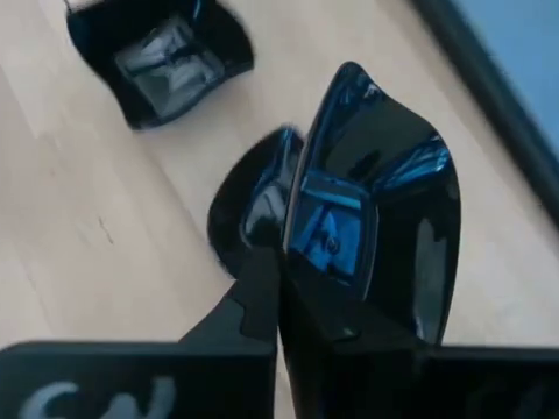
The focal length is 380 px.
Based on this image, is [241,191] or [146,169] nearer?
[241,191]

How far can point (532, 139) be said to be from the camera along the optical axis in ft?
0.896

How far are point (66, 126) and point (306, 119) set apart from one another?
0.506 ft

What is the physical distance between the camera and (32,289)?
215mm

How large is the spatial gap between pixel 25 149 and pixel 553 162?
343 mm

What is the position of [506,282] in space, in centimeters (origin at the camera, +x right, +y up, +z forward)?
(14.2, -4.6, 25.8)

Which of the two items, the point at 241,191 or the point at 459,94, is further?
the point at 459,94

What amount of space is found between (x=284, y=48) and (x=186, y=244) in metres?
0.145

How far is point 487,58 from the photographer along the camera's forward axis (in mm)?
276

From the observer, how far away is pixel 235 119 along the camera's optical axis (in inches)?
9.68

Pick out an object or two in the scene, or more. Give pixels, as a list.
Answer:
- glossy black mini shaped plate (372, 221)

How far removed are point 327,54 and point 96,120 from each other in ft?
0.519

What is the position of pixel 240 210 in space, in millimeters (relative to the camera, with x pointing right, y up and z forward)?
(-17, 0, 161)

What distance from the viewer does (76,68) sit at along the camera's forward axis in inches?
9.36

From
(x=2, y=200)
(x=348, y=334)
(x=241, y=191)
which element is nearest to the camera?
(x=348, y=334)

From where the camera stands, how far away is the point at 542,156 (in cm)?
27.2

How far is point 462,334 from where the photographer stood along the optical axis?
0.819 feet

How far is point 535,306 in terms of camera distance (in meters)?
0.258
